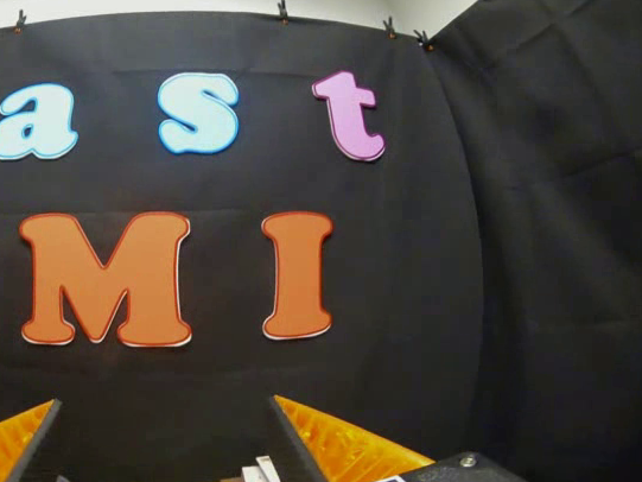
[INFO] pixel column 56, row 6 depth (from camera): 0.921 meters
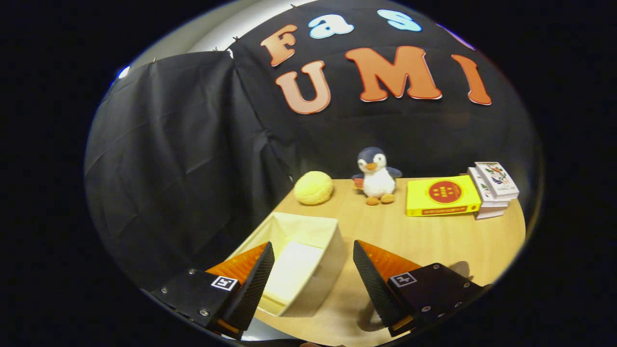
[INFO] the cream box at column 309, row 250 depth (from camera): 0.410 meters
